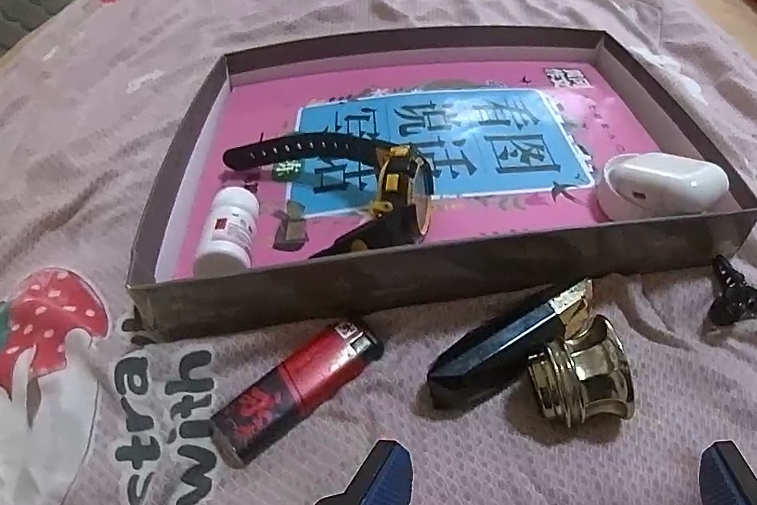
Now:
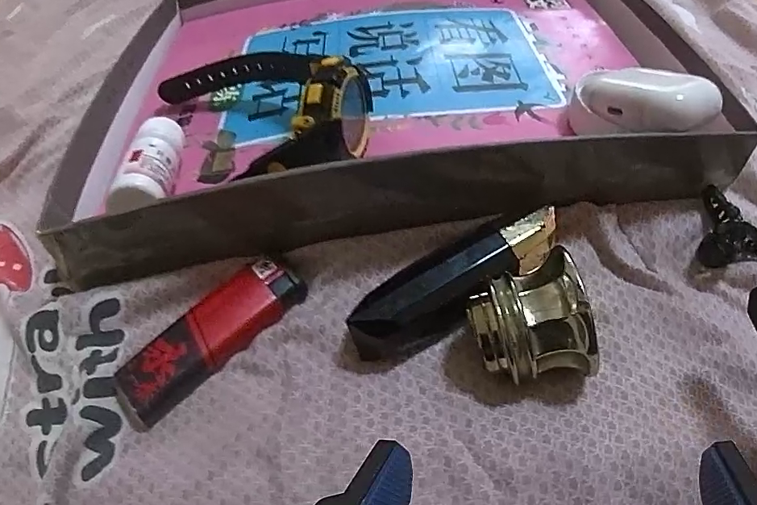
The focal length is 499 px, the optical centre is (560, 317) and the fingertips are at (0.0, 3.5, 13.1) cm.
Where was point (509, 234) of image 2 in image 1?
[556, 304]
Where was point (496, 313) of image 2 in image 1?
[554, 370]
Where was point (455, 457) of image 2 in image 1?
[520, 487]
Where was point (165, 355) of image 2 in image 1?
[261, 402]
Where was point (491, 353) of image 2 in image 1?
[549, 402]
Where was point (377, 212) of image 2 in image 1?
[443, 284]
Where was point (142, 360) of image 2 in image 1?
[239, 406]
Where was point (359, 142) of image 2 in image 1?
[424, 222]
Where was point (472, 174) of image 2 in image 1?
[522, 253]
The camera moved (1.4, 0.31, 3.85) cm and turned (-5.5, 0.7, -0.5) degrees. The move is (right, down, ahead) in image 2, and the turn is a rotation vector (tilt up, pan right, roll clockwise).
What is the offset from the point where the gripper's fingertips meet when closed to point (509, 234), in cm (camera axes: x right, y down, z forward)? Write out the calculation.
Same point in image 1: (556, 304)
Lens distortion: small
With the camera's turn undone = (556, 304) rotated by (5.5, -0.7, 0.5) degrees = (550, 256)
Parallax in x = 550 − 509 = 41 px
Pixels from centre = 550 − 560 = -10 px
Depth = (focal length × move right − pixels from centre × move ahead) ÷ parallax = (499 × 1.4 − (-10) × 3.85) ÷ 41 = (698.6 − (-38.5)) ÷ 41 = 737.1 ÷ 41 = 18.0 cm
Right of the camera = (x − centre x) × depth ÷ focal length = (509 − 560) × 18.0 ÷ 499 = -1.8 cm
Down from the camera = (y − centre y) × depth ÷ focal length = (234 − 317) × 18.0 ÷ 499 = -3.0 cm
From the fingertips = (right, down, depth) − fingertips = (-1.8, -3.0, 18.0) − (0.0, 3.5, 13.1) = (-1.8, -6.5, 4.9) cm
Between the fingers? no
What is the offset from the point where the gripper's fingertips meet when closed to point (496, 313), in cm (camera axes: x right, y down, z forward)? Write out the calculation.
Same point in image 1: (554, 370)
Lens distortion: small
With the camera's turn undone = (554, 370) rotated by (5.5, -0.7, 0.5) degrees = (548, 322)
Parallax in x = 548 − 496 = 52 px
Pixels from centre = 548 − 560 = -12 px
Depth = (focal length × move right − pixels from centre × move ahead) ÷ parallax = (499 × 1.4 − (-12) × 3.85) ÷ 52 = (698.6 − (-46.2)) ÷ 52 = 744.8 ÷ 52 = 14.3 cm
Right of the camera = (x − centre x) × depth ÷ focal length = (496 − 560) × 14.3 ÷ 499 = -1.8 cm
Down from the camera = (y − centre y) × depth ÷ focal length = (313 − 317) × 14.3 ÷ 499 = -0.1 cm
From the fingertips = (right, down, depth) − fingertips = (-1.8, -0.1, 14.3) − (0.0, 3.5, 13.1) = (-1.8, -3.6, 1.2) cm
Between the fingers? no
